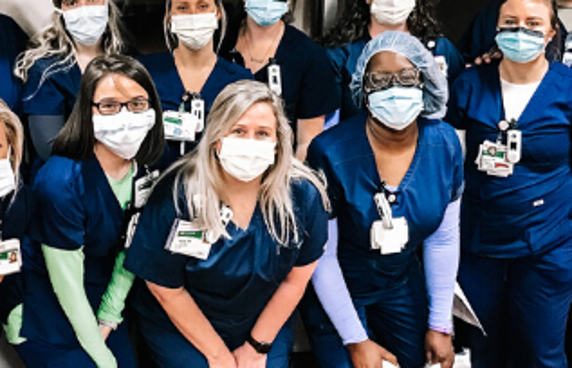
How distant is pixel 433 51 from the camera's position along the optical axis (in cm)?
301

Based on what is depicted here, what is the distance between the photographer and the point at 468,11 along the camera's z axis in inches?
132

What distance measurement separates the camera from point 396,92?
2.38 m

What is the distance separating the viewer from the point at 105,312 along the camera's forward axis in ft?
7.99

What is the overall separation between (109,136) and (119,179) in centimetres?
14

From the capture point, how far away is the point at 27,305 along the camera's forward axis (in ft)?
7.85

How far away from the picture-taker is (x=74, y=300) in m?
2.31

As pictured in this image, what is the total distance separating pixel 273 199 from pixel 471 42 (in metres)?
1.05

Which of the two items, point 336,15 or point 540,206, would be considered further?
point 336,15

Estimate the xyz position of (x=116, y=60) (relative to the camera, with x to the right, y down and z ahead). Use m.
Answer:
(-0.41, -0.30, 2.29)

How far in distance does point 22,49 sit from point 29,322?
856 millimetres

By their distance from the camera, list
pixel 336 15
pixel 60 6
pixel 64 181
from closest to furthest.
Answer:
1. pixel 64 181
2. pixel 60 6
3. pixel 336 15

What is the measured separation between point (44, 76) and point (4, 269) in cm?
64

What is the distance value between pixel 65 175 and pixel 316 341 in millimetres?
826

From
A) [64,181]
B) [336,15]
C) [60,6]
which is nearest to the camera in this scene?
[64,181]

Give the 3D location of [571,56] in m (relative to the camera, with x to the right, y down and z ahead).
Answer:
(0.89, -0.40, 3.00)

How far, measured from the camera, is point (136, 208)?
237cm

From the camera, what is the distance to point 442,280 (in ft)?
8.77

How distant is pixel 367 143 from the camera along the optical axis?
249 centimetres

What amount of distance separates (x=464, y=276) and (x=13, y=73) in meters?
1.44

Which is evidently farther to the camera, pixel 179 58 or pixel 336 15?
pixel 336 15

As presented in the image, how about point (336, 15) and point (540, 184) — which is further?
point (336, 15)

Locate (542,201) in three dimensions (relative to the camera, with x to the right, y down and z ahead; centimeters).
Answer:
(71, 5, 270)
